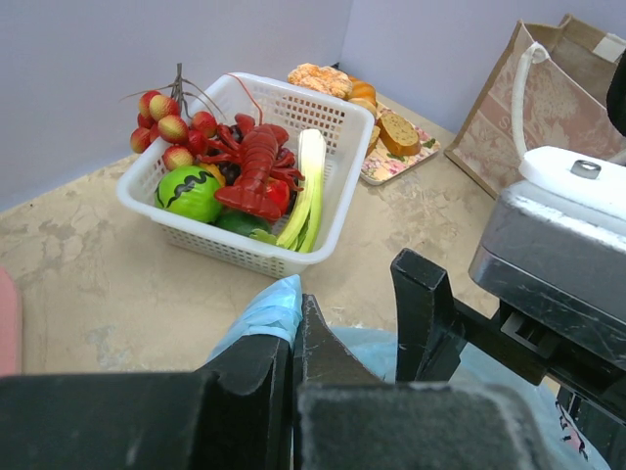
distance from the red lobster at (256, 166) to the white basket at (323, 108): 232 mm.
closest to lens, the white basket at (323, 108) or the red lobster at (256, 166): The red lobster.
nearer to lens (the point at (135, 223) / the point at (83, 309)): The point at (83, 309).
